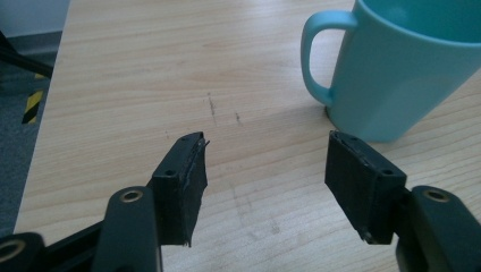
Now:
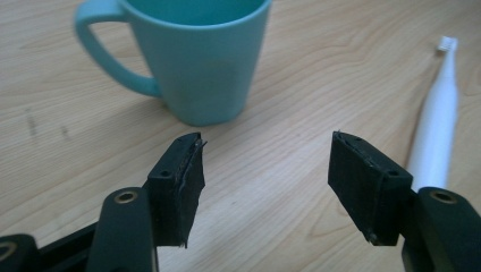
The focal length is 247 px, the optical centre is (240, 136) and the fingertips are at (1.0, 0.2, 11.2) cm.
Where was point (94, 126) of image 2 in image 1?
[262, 118]
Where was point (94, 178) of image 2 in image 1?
[263, 163]
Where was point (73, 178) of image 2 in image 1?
[245, 158]
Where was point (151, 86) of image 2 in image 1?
[325, 94]
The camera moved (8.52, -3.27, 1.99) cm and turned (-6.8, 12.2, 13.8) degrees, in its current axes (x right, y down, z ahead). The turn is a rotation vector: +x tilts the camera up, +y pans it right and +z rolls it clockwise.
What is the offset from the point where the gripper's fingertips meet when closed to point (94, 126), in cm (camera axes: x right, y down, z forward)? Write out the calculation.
In image 1: (262, 118)
Lens distortion: small
Without the rotation = (262, 118) rotated by (6.8, -12.2, -13.8) degrees = (201, 90)
Shift in x = 201 − 94 = 107 px
Pixels from centre = 201 − 240 = -39 px
Depth = (focal length × move right − pixels from centre × move ahead) / shift = (247 × 8.52 − (-39) × 1.99) / 107 = (2104.44 − (-77.61)) / 107 = 2182.05 / 107 = 20.4 cm
Right of the camera = (x − centre x) × depth / focal length = (94 − 240) × 20.4 / 247 = -12.1 cm
Down from the camera = (y − centre y) × depth / focal length = (126 − 136) × 20.4 / 247 = -0.8 cm
From the fingertips = (right, down, depth) − fingertips = (-12.1, -0.8, 20.4) − (1.0, 0.2, 11.2) = (-13.1, -1.0, 9.2) cm
Would the fingertips close on that exact spot? no
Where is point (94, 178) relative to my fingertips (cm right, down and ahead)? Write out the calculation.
In image 1: (263, 163)
Lens distortion: small
Without the rotation = (263, 163) rotated by (6.8, -12.2, -13.8) degrees = (213, 134)
Shift in x = 213 − 94 = 119 px
Pixels from centre = 213 − 240 = -27 px
Depth = (focal length × move right − pixels from centre × move ahead) / shift = (247 × 8.52 − (-27) × 1.99) / 119 = (2104.44 − (-53.73)) / 119 = 2158.17 / 119 = 18.1 cm
Right of the camera = (x − centre x) × depth / focal length = (94 − 240) × 18.1 / 247 = -10.7 cm
Down from the camera = (y − centre y) × depth / focal length = (178 − 136) × 18.1 / 247 = 3.1 cm
From the fingertips = (right, down, depth) − fingertips = (-10.7, 3.1, 18.1) − (1.0, 0.2, 11.2) = (-11.7, 2.9, 6.9) cm
Would the fingertips close on that exact spot? no
